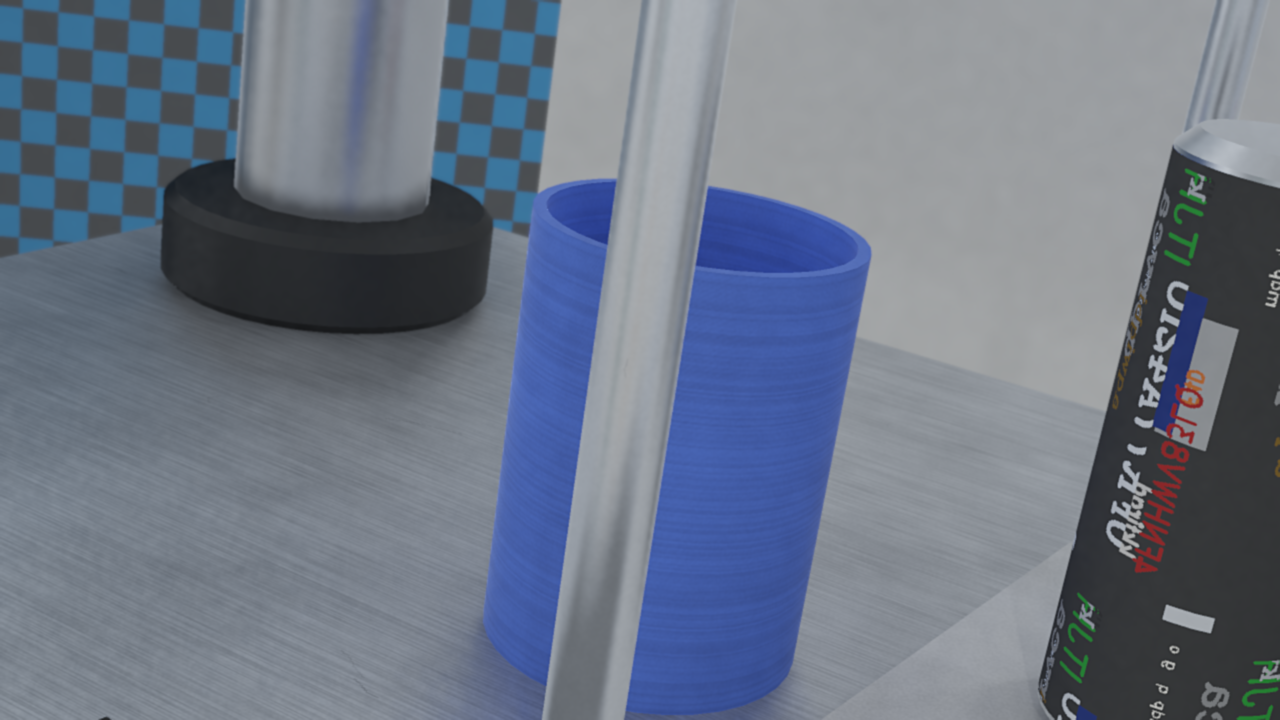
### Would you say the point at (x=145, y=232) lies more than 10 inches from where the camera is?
yes

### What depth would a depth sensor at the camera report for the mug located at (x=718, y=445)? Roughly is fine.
about 14 inches

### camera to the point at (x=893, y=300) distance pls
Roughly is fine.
about 34 inches

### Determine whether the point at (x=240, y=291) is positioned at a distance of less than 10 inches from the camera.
no

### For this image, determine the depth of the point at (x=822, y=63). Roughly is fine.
about 33 inches

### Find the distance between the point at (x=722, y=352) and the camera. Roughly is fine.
about 14 inches

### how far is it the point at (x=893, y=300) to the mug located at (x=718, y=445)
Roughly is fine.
about 20 inches

